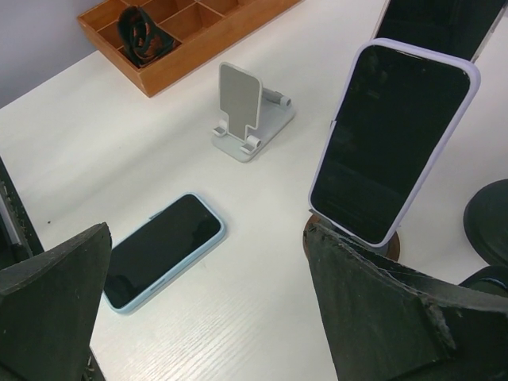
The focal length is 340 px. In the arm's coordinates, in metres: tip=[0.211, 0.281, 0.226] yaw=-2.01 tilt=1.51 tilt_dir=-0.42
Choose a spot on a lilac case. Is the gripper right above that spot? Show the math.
Lilac case: at (394, 141)
Going straight down, the gripper lands at: (254, 339)
Offset right in the picture ≈ 0.117 m
Offset up in the picture ≈ 0.092 m
Picture right, in the arm's axes = (cos(yaw), sin(yaw)) = (cos(-2.01), sin(-2.01)) = (-0.425, -0.905)
Picture up, in the arm's axes = (-sin(yaw), cos(yaw)) = (0.905, -0.425)
Move = offset right * picture right + offset up * picture up = 0.117 * (-0.425, -0.905) + 0.092 * (0.905, -0.425) = (0.034, -0.145) m
New position = tip + move = (0.211, 0.281) + (0.034, -0.145) = (0.245, 0.136) m
Distance to move = sqrt(0.034^2 + (-0.145)^2) = 0.149 m
Lined up (within 0.02 m)? 0.149 >= 0.02, so no
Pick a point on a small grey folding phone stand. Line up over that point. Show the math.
Small grey folding phone stand: at (246, 111)
Going straight down, the gripper lands at: (254, 339)
Offset right in the picture ≈ 0.013 m (measured in the arm's xy plane; from this camera angle, the point appears left of the landing spot)
Offset up in the picture ≈ 0.241 m
Picture right, in the arm's axes = (cos(yaw), sin(yaw)) = (cos(-2.01), sin(-2.01)) = (-0.425, -0.905)
Picture up, in the arm's axes = (-sin(yaw), cos(yaw)) = (0.905, -0.425)
Move = offset right * picture right + offset up * picture up = 0.013 * (-0.425, -0.905) + 0.241 * (0.905, -0.425) = (0.213, -0.114) m
New position = tip + move = (0.211, 0.281) + (0.213, -0.114) = (0.424, 0.167) m
Distance to move = sqrt(0.213^2 + (-0.114)^2) = 0.242 m
Already lined up (within 0.02 m)? 0.242 >= 0.02, so no
